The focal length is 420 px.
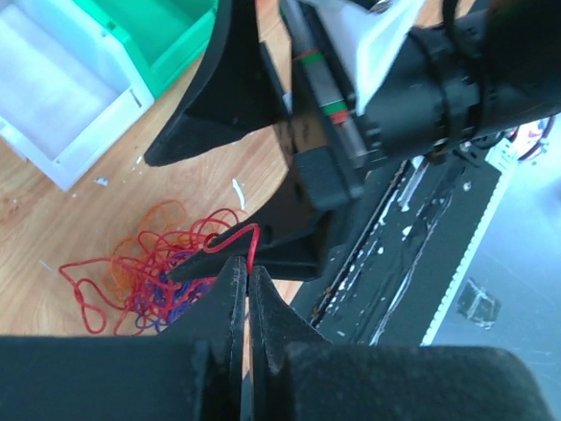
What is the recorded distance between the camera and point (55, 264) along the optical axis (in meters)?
0.36

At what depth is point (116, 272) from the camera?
1.245 feet

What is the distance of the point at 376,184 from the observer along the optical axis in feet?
1.65

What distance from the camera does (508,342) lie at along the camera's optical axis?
1.706ft

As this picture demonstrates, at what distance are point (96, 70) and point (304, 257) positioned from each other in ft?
1.04

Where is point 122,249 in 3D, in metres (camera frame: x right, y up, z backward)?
(-0.152, -0.038, -0.385)

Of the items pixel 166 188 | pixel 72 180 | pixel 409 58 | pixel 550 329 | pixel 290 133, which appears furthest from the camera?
pixel 550 329

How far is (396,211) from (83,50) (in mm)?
375

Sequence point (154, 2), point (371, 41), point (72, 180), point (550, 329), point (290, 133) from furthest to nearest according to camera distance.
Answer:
1. point (550, 329)
2. point (154, 2)
3. point (72, 180)
4. point (290, 133)
5. point (371, 41)

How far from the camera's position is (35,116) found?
14.78 inches

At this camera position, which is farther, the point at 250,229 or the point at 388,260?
the point at 388,260

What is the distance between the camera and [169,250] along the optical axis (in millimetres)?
397

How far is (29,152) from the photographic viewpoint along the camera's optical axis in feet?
1.01

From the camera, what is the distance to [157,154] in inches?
9.36

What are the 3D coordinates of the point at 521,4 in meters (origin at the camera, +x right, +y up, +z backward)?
(0.079, 0.068, -0.142)

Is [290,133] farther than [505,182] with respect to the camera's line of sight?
No

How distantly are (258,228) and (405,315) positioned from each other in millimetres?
357

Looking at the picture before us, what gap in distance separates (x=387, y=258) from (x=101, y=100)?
35.3 cm

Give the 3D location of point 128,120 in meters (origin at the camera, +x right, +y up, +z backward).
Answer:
(-0.142, 0.084, -0.375)

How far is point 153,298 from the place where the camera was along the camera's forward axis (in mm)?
379

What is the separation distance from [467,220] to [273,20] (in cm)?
33.7

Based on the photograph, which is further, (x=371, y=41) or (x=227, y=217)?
(x=227, y=217)

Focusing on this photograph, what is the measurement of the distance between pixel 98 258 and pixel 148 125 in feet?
0.47
